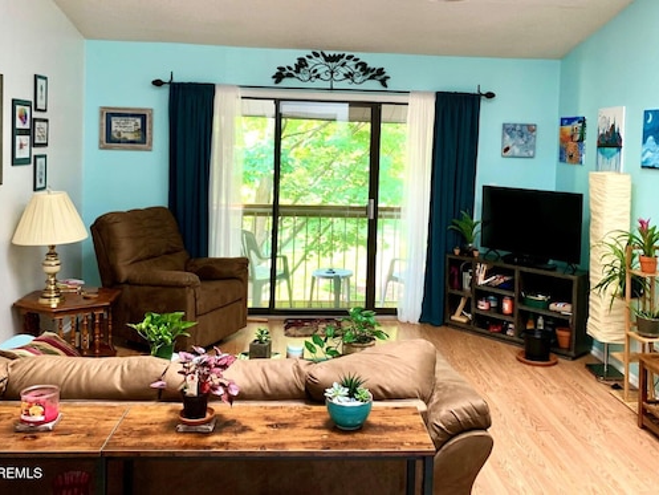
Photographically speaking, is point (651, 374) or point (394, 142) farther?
point (394, 142)

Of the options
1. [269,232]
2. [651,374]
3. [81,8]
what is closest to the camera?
[651,374]

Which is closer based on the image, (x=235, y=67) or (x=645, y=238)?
(x=645, y=238)

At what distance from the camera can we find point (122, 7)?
222 inches

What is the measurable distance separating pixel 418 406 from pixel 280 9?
12.9ft

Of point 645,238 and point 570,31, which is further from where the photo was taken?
point 570,31

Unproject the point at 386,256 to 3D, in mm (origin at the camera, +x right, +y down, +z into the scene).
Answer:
(505, 82, 6793)

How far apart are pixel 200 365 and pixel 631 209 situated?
3752 mm

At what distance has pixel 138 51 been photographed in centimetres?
641

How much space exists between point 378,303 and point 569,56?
2664 mm

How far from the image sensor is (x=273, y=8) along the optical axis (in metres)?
5.62

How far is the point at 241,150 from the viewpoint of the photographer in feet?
21.4

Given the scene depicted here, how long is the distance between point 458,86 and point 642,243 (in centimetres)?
259

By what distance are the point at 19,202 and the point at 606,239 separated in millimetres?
3846

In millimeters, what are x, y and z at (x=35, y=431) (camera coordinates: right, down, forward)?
(-834, 522, 2206)

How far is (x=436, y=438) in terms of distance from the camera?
2541 millimetres

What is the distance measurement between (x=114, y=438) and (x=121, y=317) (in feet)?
11.7

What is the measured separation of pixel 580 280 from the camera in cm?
556

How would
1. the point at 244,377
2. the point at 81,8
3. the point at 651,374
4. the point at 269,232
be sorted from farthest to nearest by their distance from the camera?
the point at 269,232
the point at 81,8
the point at 651,374
the point at 244,377

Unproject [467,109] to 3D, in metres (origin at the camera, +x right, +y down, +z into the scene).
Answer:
(1.17, -1.17, 6.51)

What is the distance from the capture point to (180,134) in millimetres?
6407

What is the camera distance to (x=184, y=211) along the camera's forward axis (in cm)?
647

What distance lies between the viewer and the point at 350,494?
250cm
